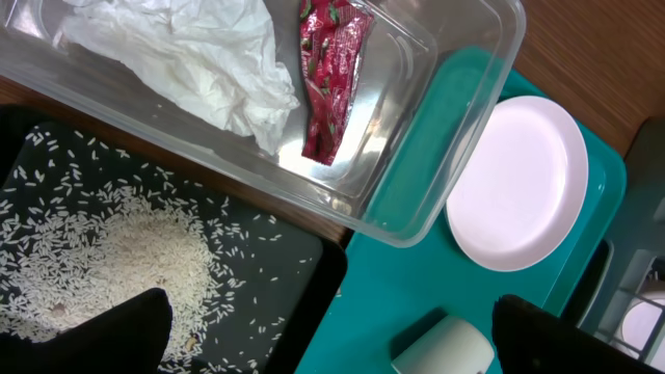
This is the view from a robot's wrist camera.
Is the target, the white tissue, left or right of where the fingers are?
left
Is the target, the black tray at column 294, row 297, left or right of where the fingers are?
left
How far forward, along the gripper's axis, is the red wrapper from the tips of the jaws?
0.214 meters
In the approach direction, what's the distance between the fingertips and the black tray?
0.173 meters
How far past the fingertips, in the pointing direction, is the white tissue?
0.180 meters
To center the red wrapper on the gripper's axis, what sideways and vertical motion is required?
0.002 meters right, 0.071 meters up
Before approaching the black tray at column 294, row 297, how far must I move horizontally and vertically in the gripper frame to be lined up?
0.037 meters left, 0.164 meters down
